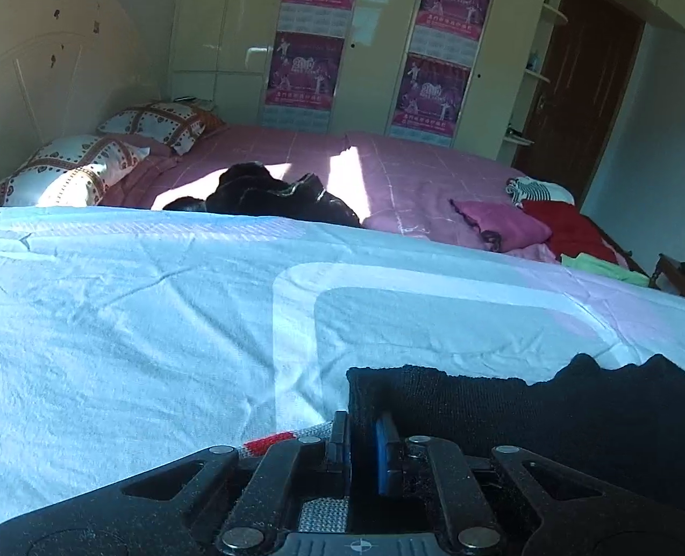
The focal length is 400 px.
Which of the point at (44, 544) or the point at (491, 7) is the shorter distance from the camera? -> The point at (44, 544).
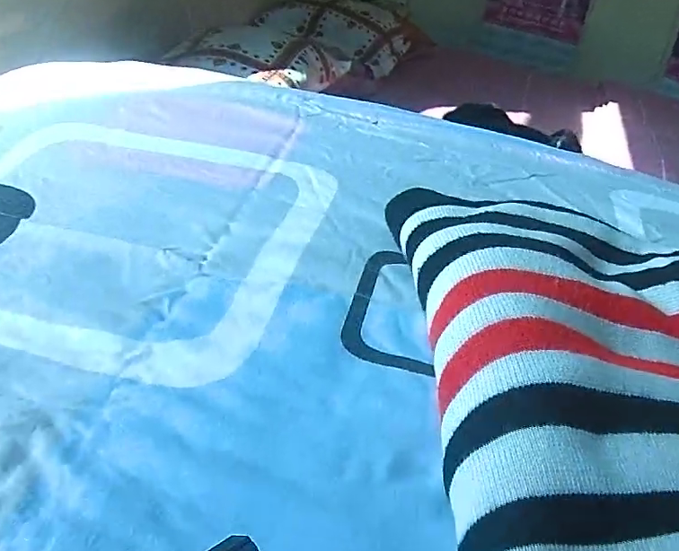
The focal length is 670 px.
Which of the point at (51, 221) or the point at (5, 331) is the shorter distance from the camera? -> The point at (5, 331).
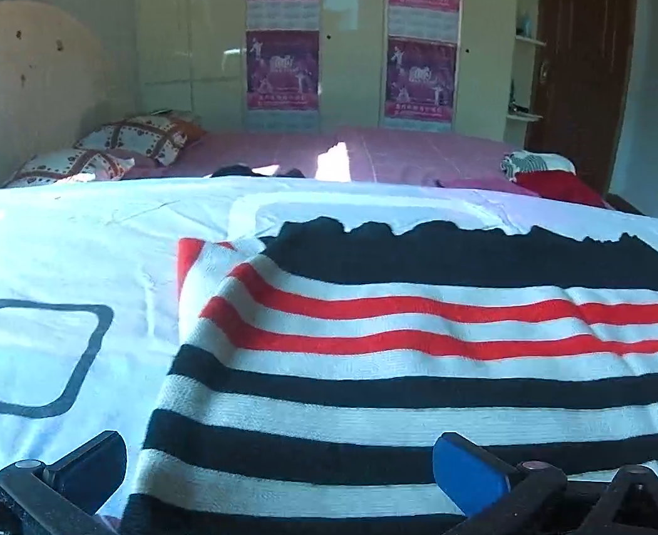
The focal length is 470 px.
Which of the point at (413, 52) or the point at (379, 133) is the shorter distance from the camera? -> The point at (379, 133).
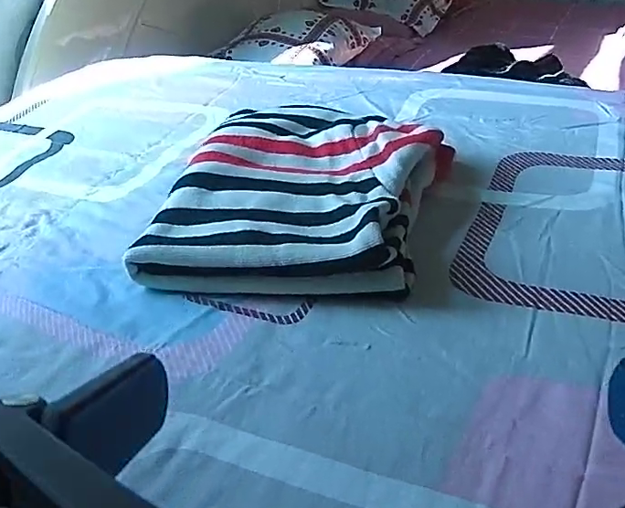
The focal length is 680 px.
Which of the point at (100, 103) or the point at (13, 280) is the shorter distance from the camera? -> The point at (13, 280).
